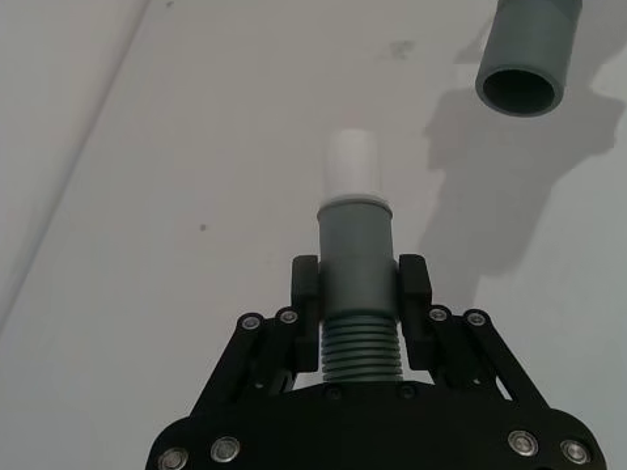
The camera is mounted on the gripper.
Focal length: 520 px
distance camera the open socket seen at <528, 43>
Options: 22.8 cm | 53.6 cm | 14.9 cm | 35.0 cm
14.9 cm
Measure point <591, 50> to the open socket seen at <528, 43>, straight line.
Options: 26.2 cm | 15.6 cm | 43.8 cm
15.6 cm
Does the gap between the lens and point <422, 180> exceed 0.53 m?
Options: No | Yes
No
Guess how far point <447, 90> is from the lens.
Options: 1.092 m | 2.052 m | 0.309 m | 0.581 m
0.309 m
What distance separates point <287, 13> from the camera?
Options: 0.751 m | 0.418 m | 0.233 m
0.418 m
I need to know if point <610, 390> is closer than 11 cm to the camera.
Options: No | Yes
No
